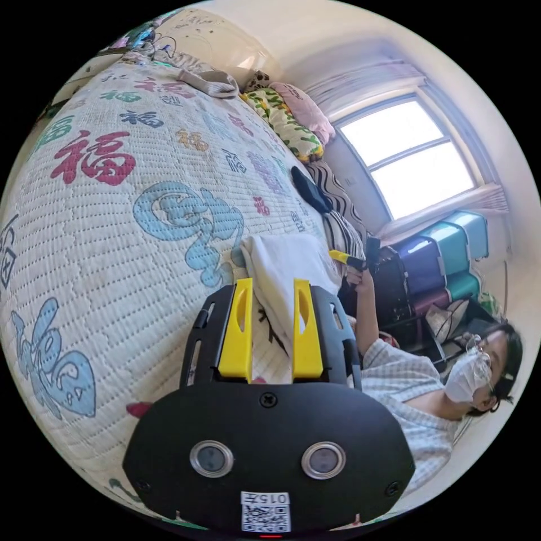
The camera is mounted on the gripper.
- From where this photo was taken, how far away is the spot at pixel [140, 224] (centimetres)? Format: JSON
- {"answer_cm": 12.1}
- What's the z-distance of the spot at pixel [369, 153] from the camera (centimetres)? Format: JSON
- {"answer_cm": 139.8}
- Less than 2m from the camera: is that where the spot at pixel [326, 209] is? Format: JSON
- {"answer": true}
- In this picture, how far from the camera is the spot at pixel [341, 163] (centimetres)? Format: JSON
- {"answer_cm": 144.6}
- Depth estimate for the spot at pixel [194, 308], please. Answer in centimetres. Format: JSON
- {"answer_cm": 14.0}
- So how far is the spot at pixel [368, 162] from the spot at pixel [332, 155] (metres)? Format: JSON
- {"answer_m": 0.499}
